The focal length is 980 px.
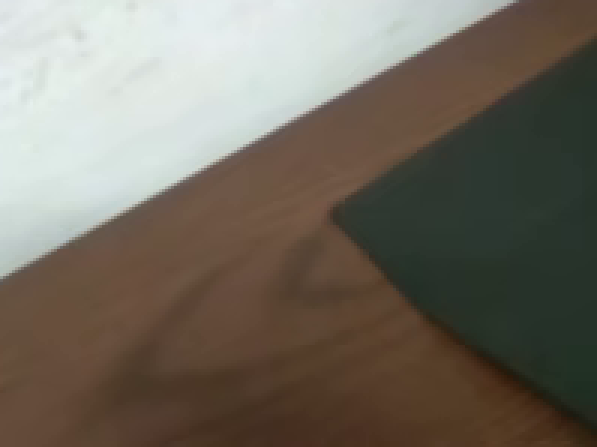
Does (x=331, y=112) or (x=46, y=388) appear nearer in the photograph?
(x=46, y=388)

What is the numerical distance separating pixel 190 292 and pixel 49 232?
99 millimetres

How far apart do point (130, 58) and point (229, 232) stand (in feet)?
0.332

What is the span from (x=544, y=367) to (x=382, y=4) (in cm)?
26.0

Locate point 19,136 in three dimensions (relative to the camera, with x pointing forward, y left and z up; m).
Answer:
(0.514, 0.135, 0.043)

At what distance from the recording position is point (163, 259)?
52.4 cm

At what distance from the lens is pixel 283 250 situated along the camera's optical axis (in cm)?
50.9

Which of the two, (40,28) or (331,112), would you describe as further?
(331,112)

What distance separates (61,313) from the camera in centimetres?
51.8

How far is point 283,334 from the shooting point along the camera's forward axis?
0.476 meters

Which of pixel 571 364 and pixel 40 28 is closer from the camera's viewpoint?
pixel 571 364

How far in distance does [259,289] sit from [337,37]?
158 mm

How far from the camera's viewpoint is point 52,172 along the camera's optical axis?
1.757 ft

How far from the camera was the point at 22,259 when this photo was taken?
1.837 ft

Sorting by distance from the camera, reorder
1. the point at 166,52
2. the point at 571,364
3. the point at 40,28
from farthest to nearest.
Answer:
the point at 166,52
the point at 40,28
the point at 571,364

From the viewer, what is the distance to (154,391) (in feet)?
1.553

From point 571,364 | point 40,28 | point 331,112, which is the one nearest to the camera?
point 571,364

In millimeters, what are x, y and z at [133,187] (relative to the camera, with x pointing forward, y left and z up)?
(562, 88, 20)

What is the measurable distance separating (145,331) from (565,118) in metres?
0.244

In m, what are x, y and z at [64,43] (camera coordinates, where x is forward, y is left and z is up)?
(0.493, 0.109, 0.086)

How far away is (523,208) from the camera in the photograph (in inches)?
18.86

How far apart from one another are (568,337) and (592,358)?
20 mm

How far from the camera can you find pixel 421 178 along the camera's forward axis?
516 millimetres
